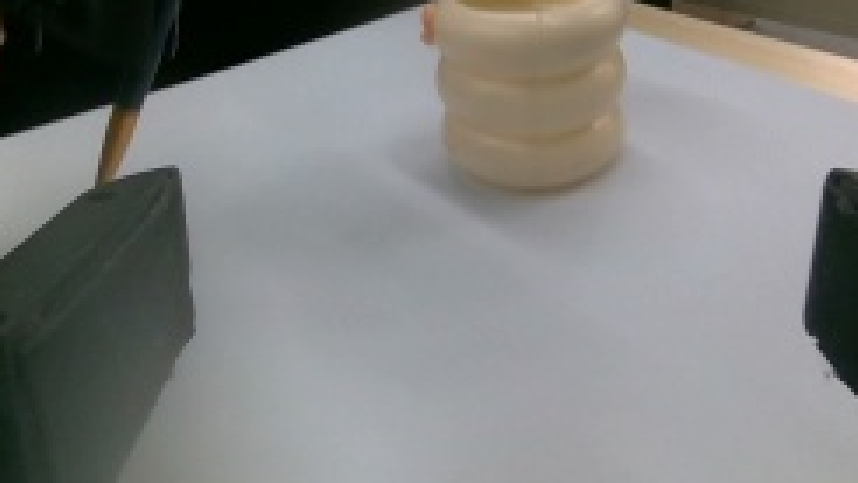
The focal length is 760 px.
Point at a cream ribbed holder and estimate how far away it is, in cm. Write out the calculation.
Location: (523, 22)
Opposite edges: (439, 75), (625, 75)
Span in the image = 625 - 439 = 186 px
Physical span ≈ 9.6 cm
Depth = focal length * physical span / span in the image = 760 * 9.6 / 186 = 39.2 cm
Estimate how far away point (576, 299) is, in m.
0.328
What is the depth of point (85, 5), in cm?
19.3
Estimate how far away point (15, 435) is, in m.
0.063
